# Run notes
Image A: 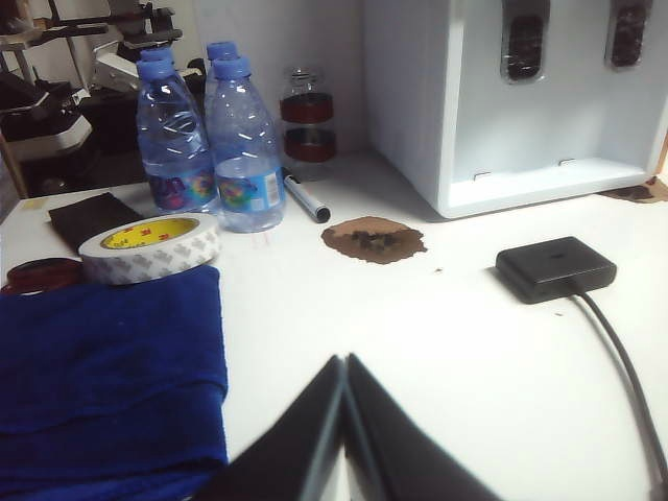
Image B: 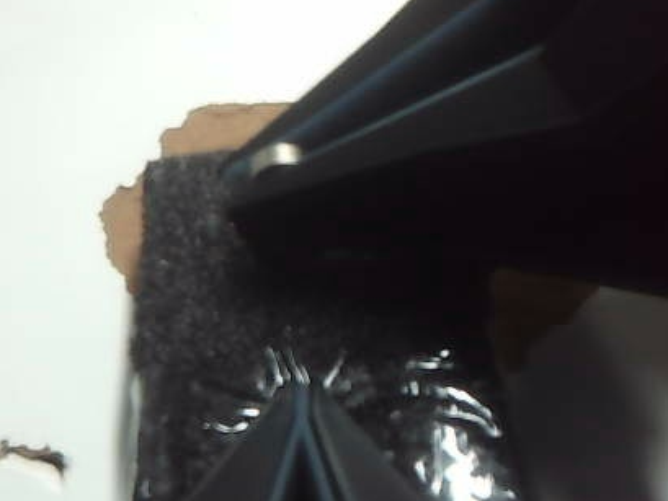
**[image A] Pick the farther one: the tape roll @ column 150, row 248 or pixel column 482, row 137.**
I'd go with pixel column 482, row 137.

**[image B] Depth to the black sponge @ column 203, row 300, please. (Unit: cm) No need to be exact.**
About 14cm.

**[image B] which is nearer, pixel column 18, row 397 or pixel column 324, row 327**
Pixel column 324, row 327 is nearer the lens.

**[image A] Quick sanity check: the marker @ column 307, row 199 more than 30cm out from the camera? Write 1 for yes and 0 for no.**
1

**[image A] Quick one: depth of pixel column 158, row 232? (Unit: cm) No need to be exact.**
Approximately 43cm.

